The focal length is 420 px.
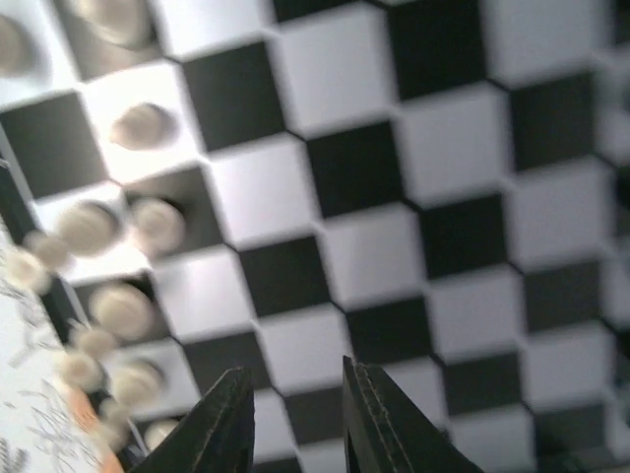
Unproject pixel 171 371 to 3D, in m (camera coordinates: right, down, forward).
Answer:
(-0.057, 0.054, 0.164)

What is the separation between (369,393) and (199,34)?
0.366ft

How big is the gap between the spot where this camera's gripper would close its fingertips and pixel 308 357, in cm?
6.9

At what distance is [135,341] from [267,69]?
0.363 ft

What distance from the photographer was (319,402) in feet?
0.557

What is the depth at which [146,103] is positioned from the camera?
0.433ft

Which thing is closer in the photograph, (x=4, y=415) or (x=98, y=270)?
(x=98, y=270)

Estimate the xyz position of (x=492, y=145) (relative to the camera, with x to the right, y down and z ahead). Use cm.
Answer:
(5.7, -2.9, 13.9)

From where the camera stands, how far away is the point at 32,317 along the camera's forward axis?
0.175 meters

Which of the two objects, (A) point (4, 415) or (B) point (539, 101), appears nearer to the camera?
(B) point (539, 101)

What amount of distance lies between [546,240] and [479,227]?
0.025 meters

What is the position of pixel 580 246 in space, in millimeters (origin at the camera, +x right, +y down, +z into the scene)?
(93, 4, 151)

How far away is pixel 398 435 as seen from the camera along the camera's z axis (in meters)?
0.063

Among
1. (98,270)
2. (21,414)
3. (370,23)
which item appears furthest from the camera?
(21,414)

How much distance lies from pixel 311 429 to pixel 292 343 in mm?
42

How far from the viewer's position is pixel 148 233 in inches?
5.42

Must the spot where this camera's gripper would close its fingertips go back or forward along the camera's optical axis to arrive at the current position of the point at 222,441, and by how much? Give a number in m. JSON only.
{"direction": "back", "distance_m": 0.031}

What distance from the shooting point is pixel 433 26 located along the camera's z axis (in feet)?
0.418

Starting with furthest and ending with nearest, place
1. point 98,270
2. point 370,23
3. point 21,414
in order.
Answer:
point 21,414 > point 98,270 > point 370,23

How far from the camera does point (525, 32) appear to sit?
0.128m

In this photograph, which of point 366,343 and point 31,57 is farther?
point 366,343

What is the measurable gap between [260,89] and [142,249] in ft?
0.226

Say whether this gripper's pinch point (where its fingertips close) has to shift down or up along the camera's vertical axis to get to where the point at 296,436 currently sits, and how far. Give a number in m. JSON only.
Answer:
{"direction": "down", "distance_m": 0.049}

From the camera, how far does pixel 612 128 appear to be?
0.453 feet

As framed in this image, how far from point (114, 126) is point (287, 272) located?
73mm

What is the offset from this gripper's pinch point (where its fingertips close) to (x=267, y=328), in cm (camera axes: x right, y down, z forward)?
(-1.6, 0.0, 6.3)

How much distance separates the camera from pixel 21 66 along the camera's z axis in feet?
0.414
